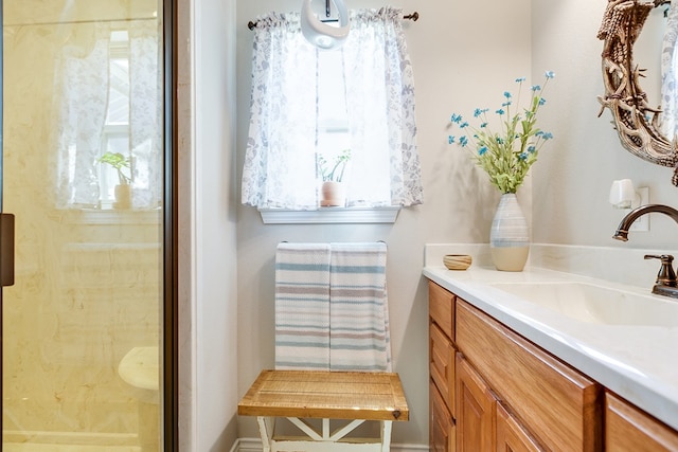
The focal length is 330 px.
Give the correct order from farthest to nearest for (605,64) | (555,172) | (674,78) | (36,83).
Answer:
(555,172), (605,64), (674,78), (36,83)

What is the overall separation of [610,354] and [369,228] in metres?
1.22

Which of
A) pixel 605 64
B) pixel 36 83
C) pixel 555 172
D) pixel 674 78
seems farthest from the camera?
pixel 555 172

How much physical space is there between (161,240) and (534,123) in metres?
1.65

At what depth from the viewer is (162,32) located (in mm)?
1167

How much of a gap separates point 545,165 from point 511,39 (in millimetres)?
651

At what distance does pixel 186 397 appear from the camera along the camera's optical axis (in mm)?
1190

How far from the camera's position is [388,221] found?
1627mm

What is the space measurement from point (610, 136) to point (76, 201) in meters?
1.67

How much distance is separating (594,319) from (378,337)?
2.69ft

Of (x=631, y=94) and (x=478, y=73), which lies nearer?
(x=631, y=94)

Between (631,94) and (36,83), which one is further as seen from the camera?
(631,94)

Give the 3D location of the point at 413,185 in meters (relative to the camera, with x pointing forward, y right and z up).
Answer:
(1.52, 0.34, 0.18)

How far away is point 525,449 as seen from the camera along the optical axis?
65cm

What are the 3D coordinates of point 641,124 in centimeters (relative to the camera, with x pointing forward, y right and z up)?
(97, 88, 30)

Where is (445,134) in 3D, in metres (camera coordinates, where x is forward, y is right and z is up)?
(1.64, 0.53, 0.45)

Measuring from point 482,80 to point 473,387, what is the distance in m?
1.40

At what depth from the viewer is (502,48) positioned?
5.35 ft

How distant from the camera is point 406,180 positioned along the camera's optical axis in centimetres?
152

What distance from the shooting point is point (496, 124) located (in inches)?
64.1

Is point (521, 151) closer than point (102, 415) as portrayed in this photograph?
No

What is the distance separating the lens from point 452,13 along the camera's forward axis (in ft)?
5.38

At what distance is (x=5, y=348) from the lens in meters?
0.70
